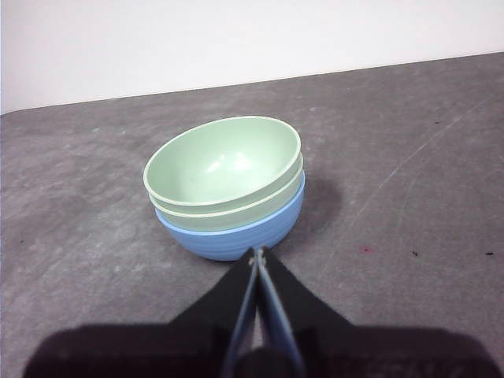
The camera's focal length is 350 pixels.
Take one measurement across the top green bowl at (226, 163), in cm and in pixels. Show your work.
Physical span: about 12.7 cm
Edges: (146, 187), (299, 142)
Apparent span = sqrt((299 - 146)^2 + (187 - 142)^2) = 159 px
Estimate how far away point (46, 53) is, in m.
0.832
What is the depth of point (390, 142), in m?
0.442
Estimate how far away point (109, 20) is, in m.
0.759
